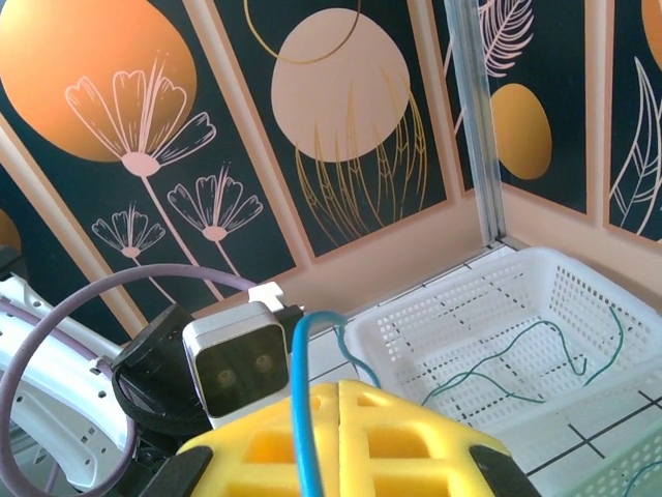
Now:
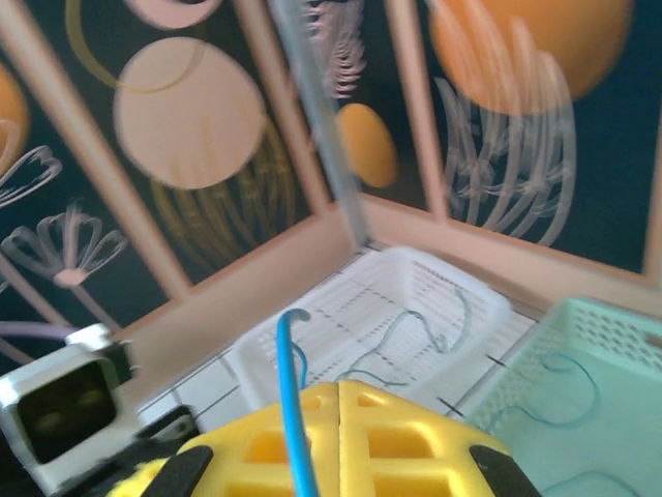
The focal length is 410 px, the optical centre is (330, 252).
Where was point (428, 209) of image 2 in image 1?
[586, 211]
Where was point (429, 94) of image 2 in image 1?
[611, 76]
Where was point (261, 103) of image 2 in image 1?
[408, 78]
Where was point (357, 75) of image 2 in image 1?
[519, 51]
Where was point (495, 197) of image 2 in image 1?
out of view
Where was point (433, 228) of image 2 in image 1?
[589, 233]
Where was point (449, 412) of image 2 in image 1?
[581, 446]
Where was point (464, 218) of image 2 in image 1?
[635, 228]
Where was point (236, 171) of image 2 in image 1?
[374, 147]
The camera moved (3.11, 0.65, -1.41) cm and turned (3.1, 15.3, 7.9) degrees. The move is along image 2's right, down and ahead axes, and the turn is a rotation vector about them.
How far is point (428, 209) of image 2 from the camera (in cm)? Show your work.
Match in image 1: (586, 211)
Lens distortion: small
With the camera's turn undone = (586, 211) rotated by (-3.1, -15.3, -7.9) degrees = (447, 213)
Shift in x = 447 − 428 = 19 px
Pixels from centre = 447 − 330 = 117 px
Depth = (focal length × move right − pixels from centre × move ahead) / shift = (410 × 3.11 − 117 × (-1.41)) / 19 = (1275.1 − (-164.97)) / 19 = 1440.07 / 19 = 75.8 cm
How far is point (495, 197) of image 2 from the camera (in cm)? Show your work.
Match in image 1: out of view, so can't triangulate
Depth ≈ 61.3 cm
